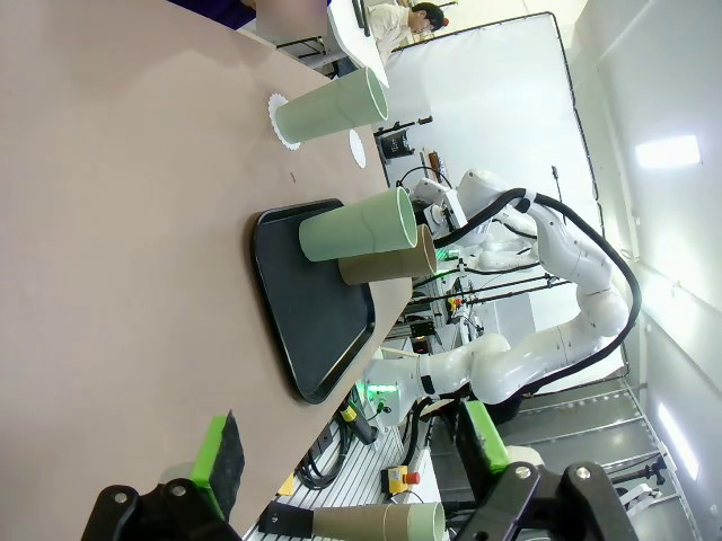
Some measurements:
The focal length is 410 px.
### Is it more than 2000 millimeters from the camera to pixel (521, 329)? Return JSON.
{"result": true}

### How far is pixel (663, 272) beyond pixel (281, 390) as seen from the camera, in mm? Return JSON.
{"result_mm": 2464}

### Can you tell me which is farther away, pixel (667, 285) or pixel (376, 367)? Return JSON.
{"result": "pixel (667, 285)"}

